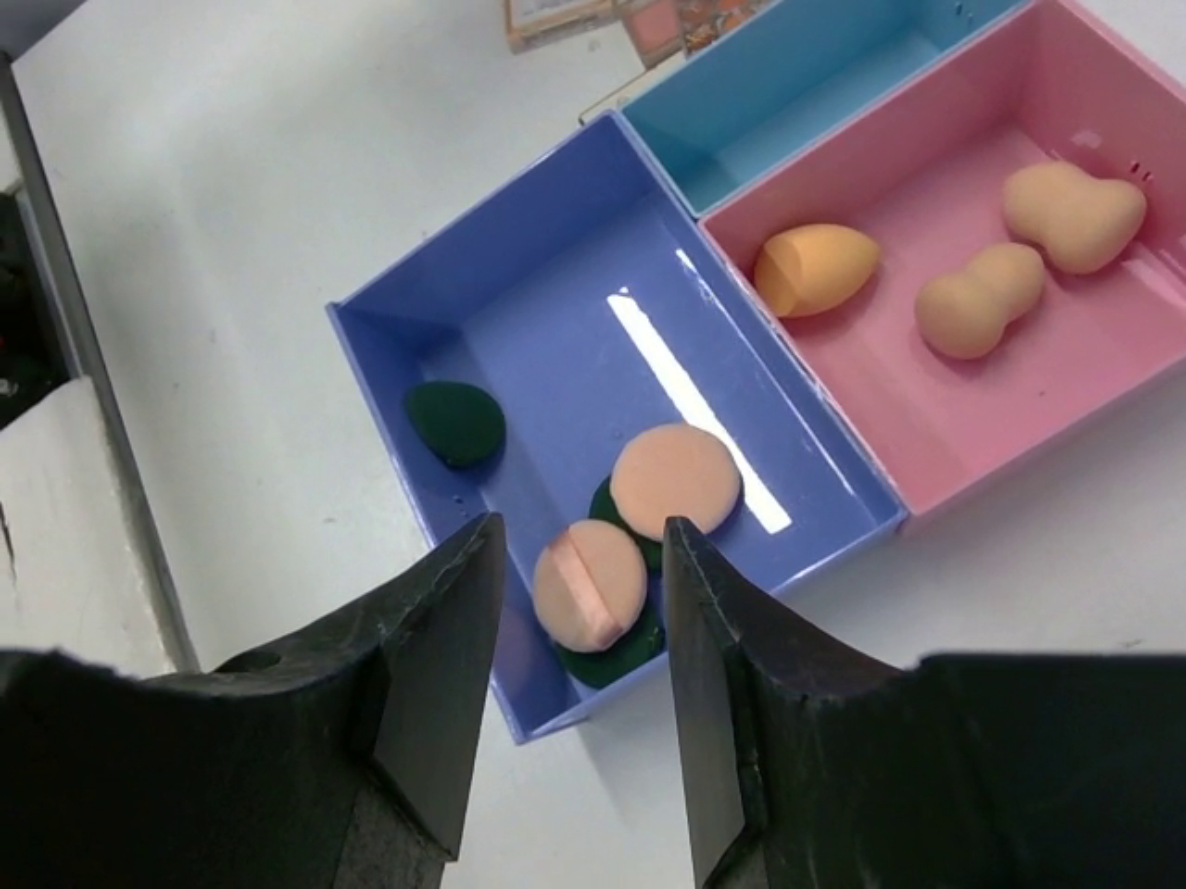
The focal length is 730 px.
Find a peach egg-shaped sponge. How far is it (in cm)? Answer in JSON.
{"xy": [812, 267], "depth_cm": 31.8}
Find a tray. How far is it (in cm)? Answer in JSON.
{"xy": [575, 297], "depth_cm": 39.3}
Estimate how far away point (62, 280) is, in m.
0.527
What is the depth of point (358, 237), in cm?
45.6
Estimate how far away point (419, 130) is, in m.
0.464
